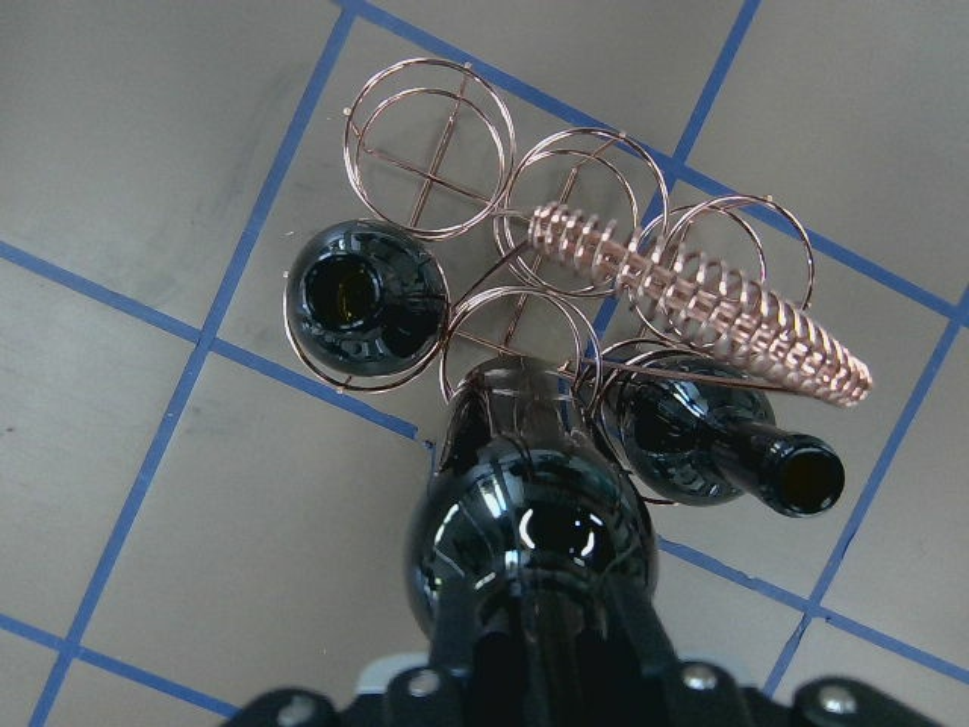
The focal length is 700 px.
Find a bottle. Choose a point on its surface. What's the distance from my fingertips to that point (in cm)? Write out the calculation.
Where the fingertips would meet: pixel (540, 622), depth ≈ 16.0 cm
Bottle: pixel (365, 311), depth ≈ 22.2 cm
Ahead = object depth − fingertip depth = 22.2 − 16.0 = 6.2 cm
Right of the fingertips ≈ -5.1 cm
Down from the fingertips ≈ -7.5 cm
Distance = √(ahead² + right² + down²) = √(6.2² + (-5.1)² + (-7.5)²) = 11.0 cm
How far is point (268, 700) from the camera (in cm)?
10.5
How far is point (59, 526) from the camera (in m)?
0.477
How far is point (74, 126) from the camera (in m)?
0.447
